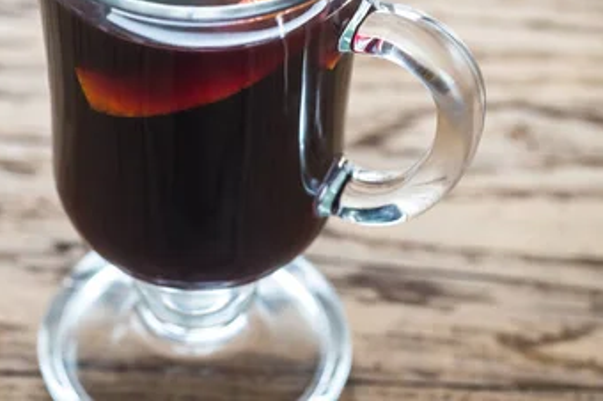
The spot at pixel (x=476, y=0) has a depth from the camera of 0.556 meters.
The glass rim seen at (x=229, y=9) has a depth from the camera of 0.383 meters.
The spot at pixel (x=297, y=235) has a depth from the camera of 0.446 meters.
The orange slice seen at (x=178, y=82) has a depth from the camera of 0.401 meters.
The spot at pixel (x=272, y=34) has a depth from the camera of 0.393 meters.
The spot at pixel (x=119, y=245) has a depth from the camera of 0.447 meters.
